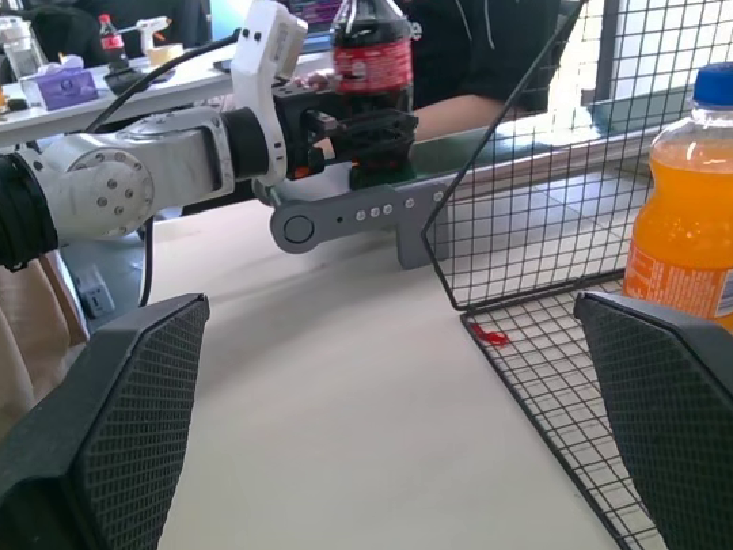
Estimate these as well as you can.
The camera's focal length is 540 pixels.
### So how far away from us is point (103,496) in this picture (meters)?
I'd estimate 0.059m.

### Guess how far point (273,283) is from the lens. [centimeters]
It's about 44.6cm away.

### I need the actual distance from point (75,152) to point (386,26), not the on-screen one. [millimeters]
About 229mm.

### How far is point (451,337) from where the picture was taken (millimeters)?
360mm, roughly.

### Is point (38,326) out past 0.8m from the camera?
yes

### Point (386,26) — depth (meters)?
0.387m or so.

